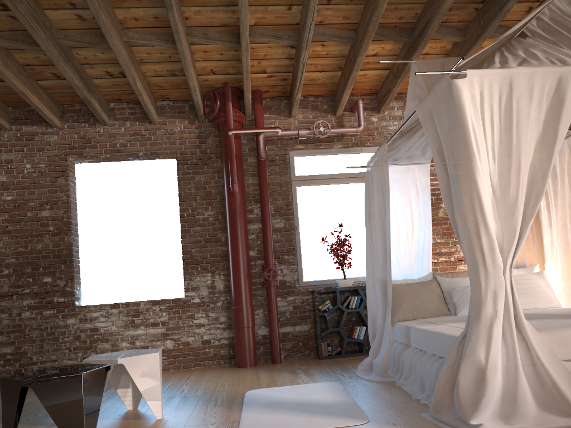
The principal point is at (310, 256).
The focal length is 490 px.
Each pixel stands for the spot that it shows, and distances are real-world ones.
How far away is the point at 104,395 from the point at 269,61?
390cm

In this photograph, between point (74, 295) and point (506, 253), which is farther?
point (74, 295)

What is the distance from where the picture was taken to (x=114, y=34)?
4.29 meters

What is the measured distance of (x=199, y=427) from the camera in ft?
10.9

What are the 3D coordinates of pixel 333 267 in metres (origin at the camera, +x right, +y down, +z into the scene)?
(0.31, 0.14, 6.41)

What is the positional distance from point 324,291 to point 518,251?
3296 mm

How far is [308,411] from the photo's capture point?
137 inches

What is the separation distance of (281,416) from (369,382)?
3.97 ft

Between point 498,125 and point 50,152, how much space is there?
532 cm

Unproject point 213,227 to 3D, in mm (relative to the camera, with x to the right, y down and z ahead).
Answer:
(-1211, -370, 6184)

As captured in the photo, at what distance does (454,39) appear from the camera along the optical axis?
16.9 ft

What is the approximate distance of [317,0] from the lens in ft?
13.3

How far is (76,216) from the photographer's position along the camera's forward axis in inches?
244

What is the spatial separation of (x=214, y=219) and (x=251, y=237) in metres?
0.52

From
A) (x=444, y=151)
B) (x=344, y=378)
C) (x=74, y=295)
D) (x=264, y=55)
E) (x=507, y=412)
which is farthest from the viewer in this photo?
(x=74, y=295)

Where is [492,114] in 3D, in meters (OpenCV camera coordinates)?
(1.09, -0.85, 2.94)

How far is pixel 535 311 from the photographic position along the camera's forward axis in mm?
4432

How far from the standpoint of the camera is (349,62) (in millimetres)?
5375

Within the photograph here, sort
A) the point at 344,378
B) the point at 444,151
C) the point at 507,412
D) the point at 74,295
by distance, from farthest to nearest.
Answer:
the point at 74,295
the point at 344,378
the point at 444,151
the point at 507,412

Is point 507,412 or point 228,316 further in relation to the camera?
point 228,316

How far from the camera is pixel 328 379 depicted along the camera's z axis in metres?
4.63

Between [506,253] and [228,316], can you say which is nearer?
[506,253]

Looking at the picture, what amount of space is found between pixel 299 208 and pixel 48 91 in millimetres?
3254
